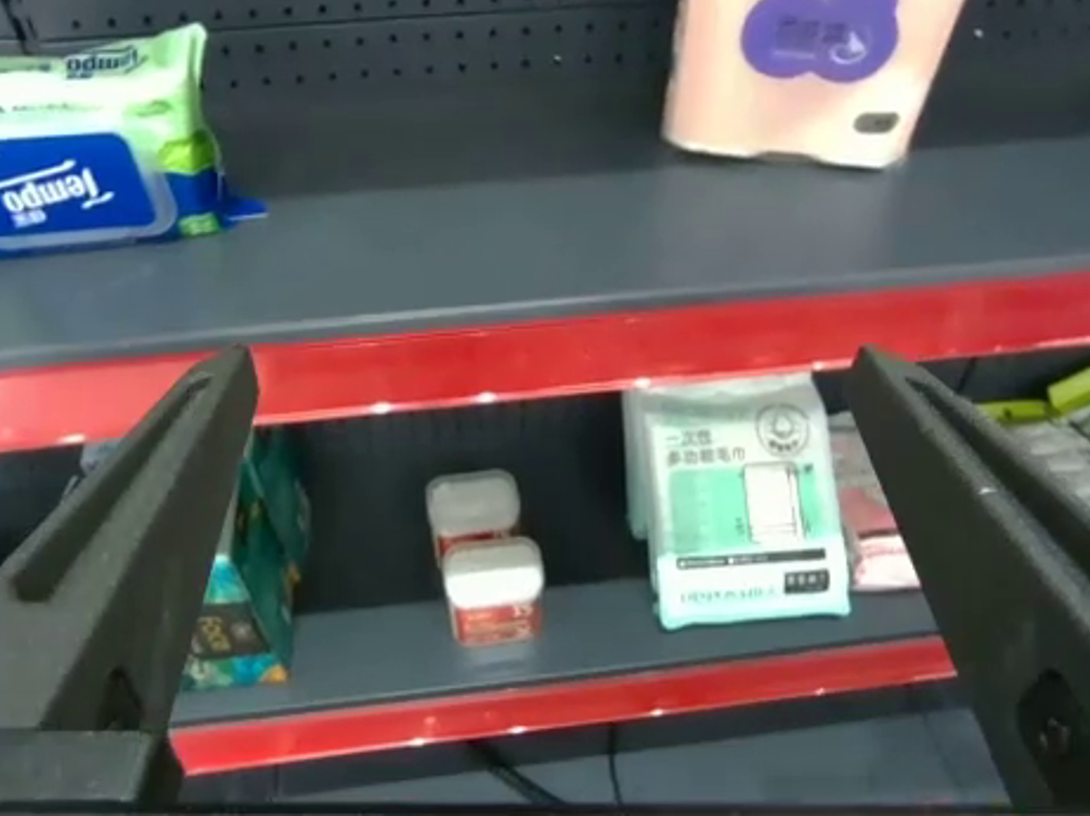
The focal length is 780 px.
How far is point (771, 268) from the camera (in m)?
0.41
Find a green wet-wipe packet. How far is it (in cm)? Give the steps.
Pixel: (29, 140)
Edge pixels: (7, 56), (21, 251)
Apparent size = sqrt((21 - 7)^2 + (251 - 56)^2) = 196 px
Physical size: about 11.0 cm
Depth = focal length * physical size / apparent size = 780 * 11.0 / 196 = 43.8 cm
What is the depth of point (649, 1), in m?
0.60
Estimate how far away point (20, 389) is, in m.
0.40
